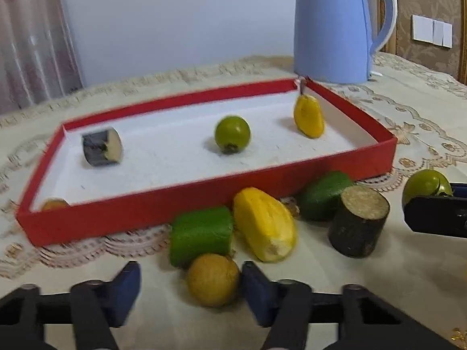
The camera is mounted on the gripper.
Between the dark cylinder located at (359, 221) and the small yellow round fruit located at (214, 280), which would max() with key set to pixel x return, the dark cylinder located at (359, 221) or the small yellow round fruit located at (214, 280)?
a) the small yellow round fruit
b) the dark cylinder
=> b
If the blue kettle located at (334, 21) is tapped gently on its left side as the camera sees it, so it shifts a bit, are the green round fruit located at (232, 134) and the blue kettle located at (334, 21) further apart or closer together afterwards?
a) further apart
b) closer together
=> a
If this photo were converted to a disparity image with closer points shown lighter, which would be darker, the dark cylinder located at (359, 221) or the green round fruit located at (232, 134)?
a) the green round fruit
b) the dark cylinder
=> a
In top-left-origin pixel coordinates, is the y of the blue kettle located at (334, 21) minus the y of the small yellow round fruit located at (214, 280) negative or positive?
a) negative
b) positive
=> a
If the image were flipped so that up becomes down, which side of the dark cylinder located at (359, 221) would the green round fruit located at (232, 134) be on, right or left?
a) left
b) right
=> a
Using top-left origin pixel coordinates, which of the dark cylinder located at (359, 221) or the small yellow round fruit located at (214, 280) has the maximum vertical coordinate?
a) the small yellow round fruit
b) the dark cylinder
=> a
